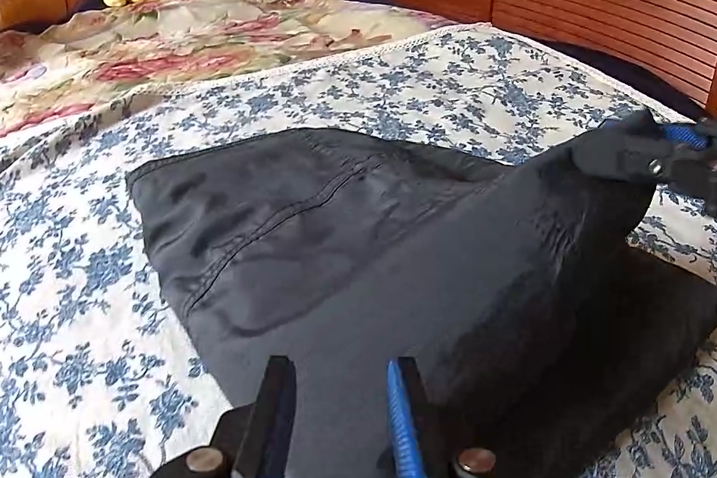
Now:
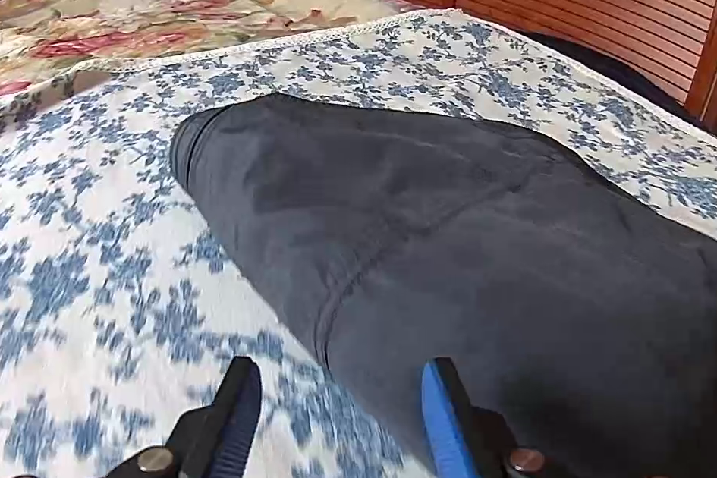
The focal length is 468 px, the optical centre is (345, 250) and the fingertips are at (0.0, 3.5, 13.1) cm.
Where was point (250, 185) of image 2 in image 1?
[270, 198]
